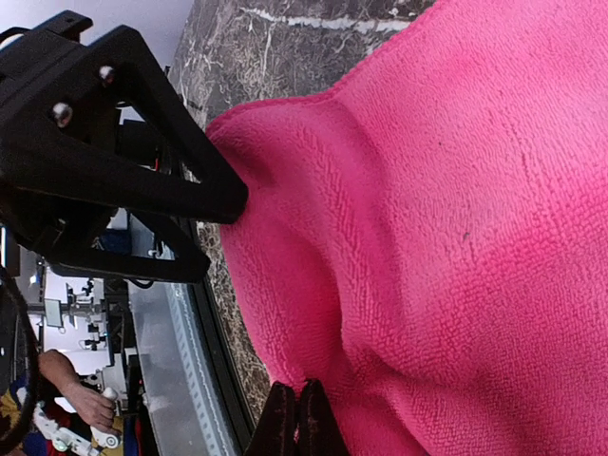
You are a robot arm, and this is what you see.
Does the surface at <316, 424> or the surface at <290, 54> sit farther from the camera? -> The surface at <290, 54>, I'd say.
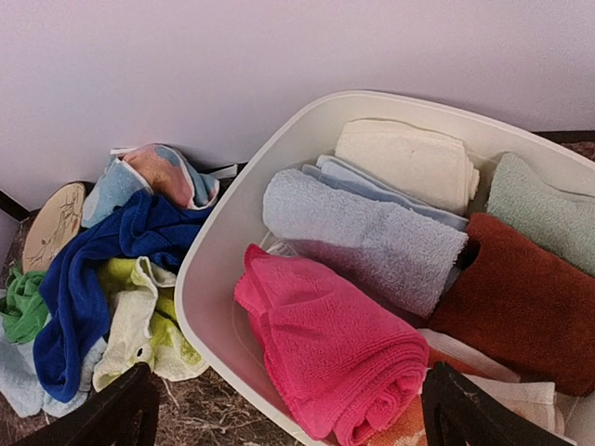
Does the surface at <92, 68> or the surface at <554, 317> sit farther from the camera? -> The surface at <92, 68>, I'd say.
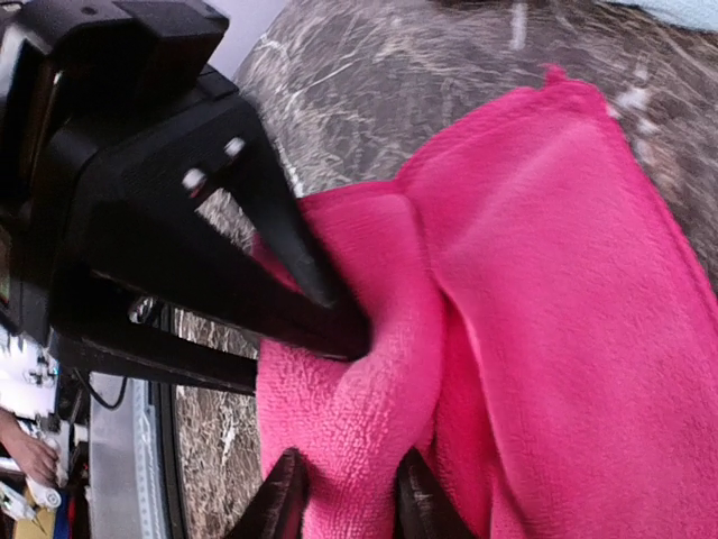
Does the surface at <422, 125> or the surface at <342, 156> sit farther from the camera? -> The surface at <342, 156>, I'd say.
